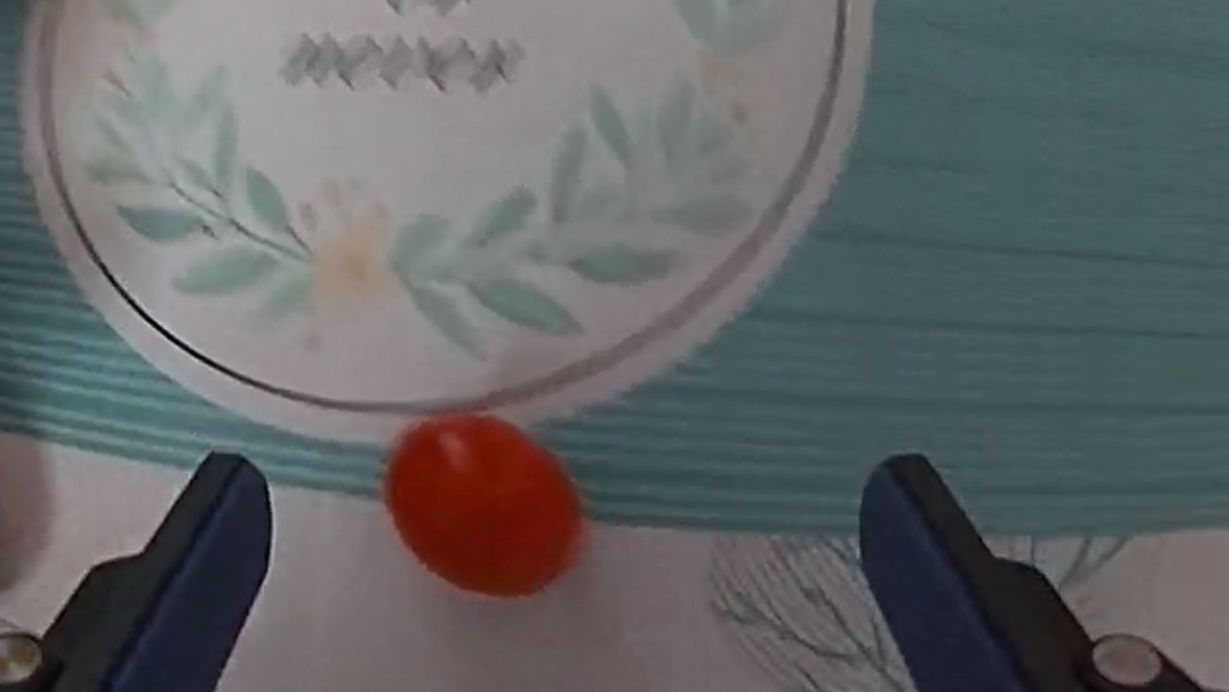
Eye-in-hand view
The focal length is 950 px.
In this image, the depth of the lone red tomato is roughly 15.4 cm.
Width-wise, the lone red tomato comes in at 3.8 cm.
